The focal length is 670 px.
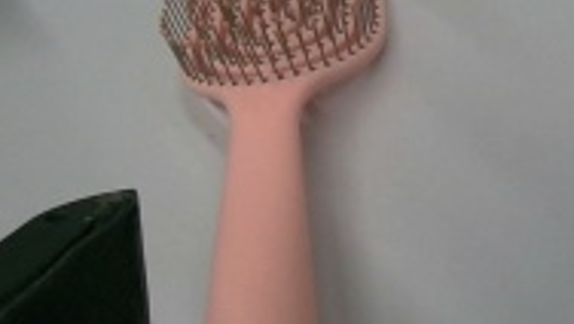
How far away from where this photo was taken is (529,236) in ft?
0.56

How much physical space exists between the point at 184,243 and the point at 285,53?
0.07 metres

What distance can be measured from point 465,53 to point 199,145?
0.300ft

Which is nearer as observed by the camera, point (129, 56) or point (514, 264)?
point (514, 264)

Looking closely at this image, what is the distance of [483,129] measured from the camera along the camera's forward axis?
0.19 metres

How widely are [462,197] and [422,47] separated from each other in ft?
0.20

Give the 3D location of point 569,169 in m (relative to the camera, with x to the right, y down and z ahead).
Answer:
(0.080, 0.002, 0.179)

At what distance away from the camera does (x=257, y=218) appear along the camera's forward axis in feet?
0.55

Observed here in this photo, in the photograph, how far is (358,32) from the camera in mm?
216

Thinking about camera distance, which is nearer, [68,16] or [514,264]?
[514,264]

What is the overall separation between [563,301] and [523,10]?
10.5 centimetres

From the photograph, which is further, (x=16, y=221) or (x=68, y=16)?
(x=68, y=16)

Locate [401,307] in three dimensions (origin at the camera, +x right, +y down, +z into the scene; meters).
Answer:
(0.030, 0.038, 0.171)

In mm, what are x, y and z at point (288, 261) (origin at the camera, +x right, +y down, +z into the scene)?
(1, 24, 161)

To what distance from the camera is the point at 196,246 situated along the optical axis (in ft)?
0.66

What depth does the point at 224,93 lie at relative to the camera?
204 millimetres

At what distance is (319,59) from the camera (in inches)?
8.06

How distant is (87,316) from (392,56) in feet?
0.54

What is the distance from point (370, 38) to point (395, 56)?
0.045 ft

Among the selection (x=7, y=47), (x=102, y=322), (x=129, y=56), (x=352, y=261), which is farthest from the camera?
(x=7, y=47)

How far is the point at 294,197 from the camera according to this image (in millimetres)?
174

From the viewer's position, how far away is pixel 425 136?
19.9 centimetres

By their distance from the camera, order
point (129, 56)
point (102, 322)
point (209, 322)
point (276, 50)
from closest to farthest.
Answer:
point (102, 322) < point (209, 322) < point (276, 50) < point (129, 56)
